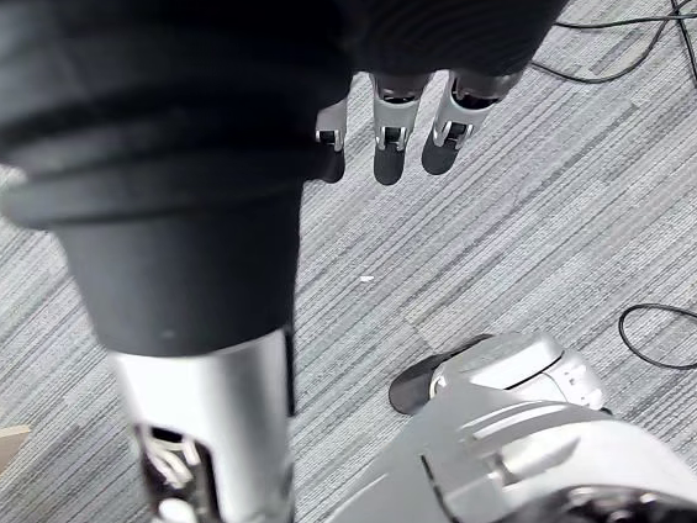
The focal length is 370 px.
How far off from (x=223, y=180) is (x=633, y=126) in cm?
73.9

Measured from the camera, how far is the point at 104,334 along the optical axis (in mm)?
64

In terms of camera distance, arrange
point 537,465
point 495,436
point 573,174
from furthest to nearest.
point 573,174
point 495,436
point 537,465

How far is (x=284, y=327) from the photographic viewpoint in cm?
6.4

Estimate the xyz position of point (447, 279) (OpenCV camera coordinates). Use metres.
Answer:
(0.159, 0.030, 0.612)

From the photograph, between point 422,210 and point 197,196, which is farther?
point 422,210

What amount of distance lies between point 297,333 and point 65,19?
629mm

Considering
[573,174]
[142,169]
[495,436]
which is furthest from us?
[573,174]

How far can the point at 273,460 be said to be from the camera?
0.229ft

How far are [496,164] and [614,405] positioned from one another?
1.338 ft

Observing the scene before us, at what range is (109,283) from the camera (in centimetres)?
5.3

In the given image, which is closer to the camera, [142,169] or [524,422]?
[142,169]

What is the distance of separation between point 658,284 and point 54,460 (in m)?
1.080

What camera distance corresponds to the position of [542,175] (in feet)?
1.994

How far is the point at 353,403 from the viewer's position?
0.617 metres

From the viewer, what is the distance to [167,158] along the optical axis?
4.5 cm

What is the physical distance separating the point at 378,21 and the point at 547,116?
0.655 meters

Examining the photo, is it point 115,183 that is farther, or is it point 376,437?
point 376,437

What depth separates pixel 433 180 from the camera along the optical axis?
0.632 m

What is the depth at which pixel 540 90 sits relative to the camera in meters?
0.622

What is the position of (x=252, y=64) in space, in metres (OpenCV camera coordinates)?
(-0.013, -0.026, 0.049)

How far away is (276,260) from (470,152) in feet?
2.075

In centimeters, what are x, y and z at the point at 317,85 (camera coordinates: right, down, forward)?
(-0.5, -2.8, 6.1)
